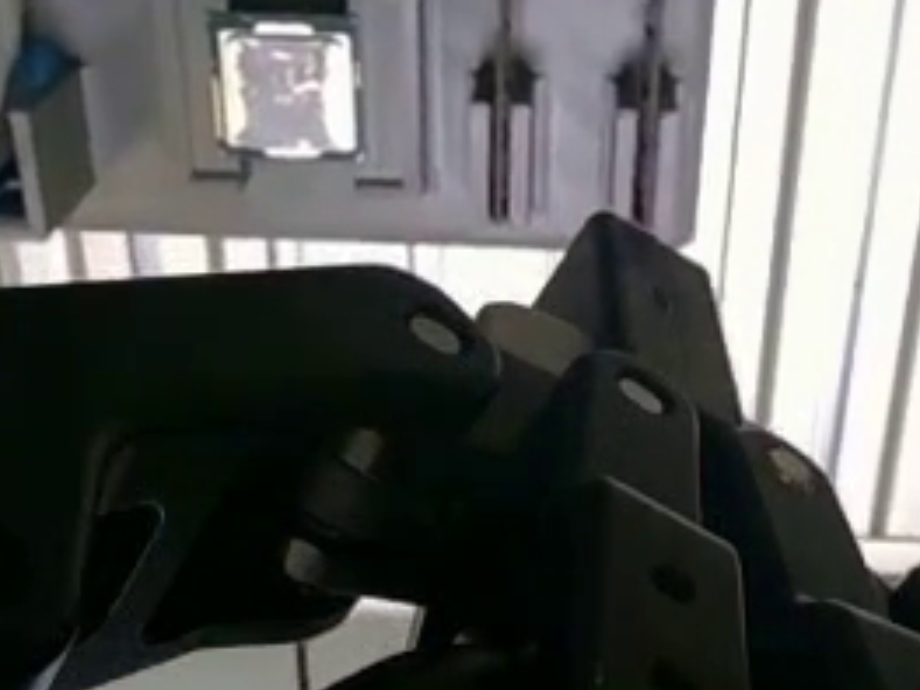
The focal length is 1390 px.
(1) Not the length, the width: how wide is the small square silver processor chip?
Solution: Something like 3cm.
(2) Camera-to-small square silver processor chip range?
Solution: Somewhere near 34cm.
